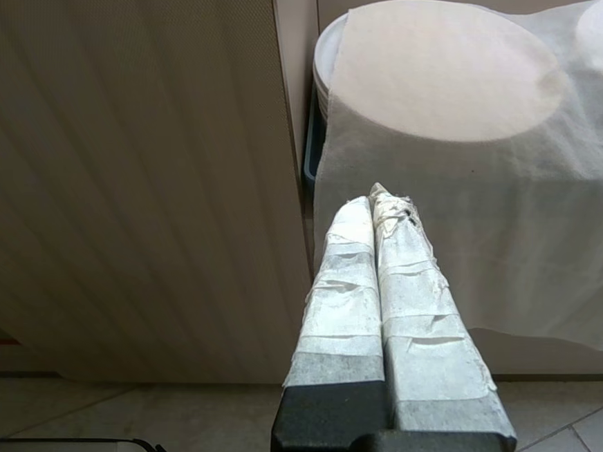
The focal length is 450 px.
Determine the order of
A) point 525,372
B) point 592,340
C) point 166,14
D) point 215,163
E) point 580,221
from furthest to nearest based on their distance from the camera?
point 525,372, point 592,340, point 580,221, point 215,163, point 166,14

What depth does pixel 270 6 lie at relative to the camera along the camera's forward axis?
0.852 feet

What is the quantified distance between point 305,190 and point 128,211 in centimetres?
16.1

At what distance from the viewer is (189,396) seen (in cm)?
74.7

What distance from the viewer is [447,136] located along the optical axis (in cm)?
36.1

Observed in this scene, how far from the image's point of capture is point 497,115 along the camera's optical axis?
37.2 centimetres

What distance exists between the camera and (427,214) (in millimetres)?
399

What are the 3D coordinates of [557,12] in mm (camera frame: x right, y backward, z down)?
(291, -482, -244)

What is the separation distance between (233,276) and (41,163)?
20.2cm

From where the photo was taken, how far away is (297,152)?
35.2 centimetres

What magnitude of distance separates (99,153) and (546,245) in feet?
1.328

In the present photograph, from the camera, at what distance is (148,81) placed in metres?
0.307

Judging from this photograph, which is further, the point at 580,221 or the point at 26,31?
the point at 580,221

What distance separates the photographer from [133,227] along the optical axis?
1.403 feet

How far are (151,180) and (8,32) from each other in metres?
0.135

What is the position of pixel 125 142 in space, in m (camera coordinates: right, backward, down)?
(-0.134, -0.350, -0.064)

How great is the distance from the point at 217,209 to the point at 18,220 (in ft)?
0.631

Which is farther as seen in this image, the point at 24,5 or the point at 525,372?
the point at 525,372

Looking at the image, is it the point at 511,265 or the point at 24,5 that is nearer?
the point at 24,5

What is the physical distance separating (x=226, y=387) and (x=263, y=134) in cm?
54.7

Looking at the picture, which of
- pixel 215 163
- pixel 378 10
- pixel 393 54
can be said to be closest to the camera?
pixel 215 163

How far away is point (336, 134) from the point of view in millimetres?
387

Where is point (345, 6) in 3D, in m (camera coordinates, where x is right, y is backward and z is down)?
(0.056, -0.559, -0.278)
